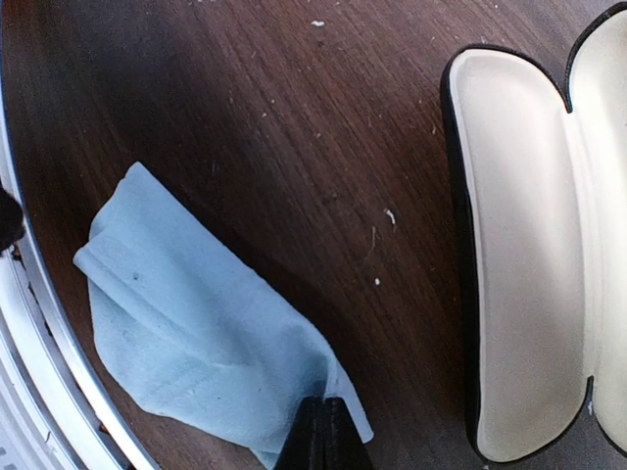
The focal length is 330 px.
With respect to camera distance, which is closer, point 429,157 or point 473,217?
point 473,217

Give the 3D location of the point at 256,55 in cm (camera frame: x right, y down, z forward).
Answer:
(-2.5, -7.1, 11.9)

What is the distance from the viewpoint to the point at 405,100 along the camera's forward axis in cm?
11.9

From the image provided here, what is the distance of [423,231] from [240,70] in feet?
0.307

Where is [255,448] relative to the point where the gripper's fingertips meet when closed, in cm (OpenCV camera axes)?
(-2.3, 2.0, 0.4)

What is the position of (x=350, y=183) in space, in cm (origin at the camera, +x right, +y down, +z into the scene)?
(1.1, -1.7, 11.6)

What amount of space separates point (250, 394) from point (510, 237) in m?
0.108

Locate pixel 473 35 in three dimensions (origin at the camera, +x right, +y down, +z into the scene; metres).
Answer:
(0.071, -0.090, 0.122)

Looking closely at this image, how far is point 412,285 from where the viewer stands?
0.114 meters

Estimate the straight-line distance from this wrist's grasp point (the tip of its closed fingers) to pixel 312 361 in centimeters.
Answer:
1.7

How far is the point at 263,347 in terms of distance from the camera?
95mm

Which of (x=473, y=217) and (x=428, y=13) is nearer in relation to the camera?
(x=473, y=217)

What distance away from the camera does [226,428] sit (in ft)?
0.310

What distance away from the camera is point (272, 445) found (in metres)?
0.093

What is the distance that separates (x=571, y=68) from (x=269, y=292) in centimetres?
14.3

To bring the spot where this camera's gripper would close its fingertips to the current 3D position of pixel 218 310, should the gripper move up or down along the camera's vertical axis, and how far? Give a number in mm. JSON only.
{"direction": "up", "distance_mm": 30}

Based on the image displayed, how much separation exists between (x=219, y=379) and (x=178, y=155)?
0.081 metres

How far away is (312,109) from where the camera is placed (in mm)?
118

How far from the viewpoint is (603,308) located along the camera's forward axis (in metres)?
0.093

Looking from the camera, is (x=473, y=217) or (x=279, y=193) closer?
(x=473, y=217)

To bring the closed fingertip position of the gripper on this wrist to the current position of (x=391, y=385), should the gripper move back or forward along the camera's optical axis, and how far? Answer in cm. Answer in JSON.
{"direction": "forward", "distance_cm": 1.9}

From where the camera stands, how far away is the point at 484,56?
0.330 feet

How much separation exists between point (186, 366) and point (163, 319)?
0.059ft

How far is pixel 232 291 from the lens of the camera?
0.327 feet

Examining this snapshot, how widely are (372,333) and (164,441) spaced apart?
97mm
